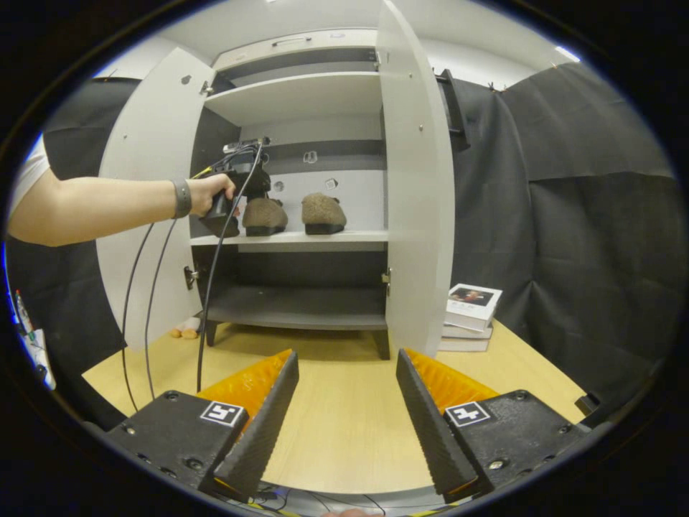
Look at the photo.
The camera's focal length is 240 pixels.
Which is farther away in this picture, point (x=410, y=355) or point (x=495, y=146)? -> Point (x=495, y=146).
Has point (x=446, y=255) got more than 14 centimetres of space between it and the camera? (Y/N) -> Y.
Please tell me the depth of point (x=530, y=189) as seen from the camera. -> 79.8 centimetres.
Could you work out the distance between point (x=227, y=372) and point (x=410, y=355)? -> 47.1 centimetres.
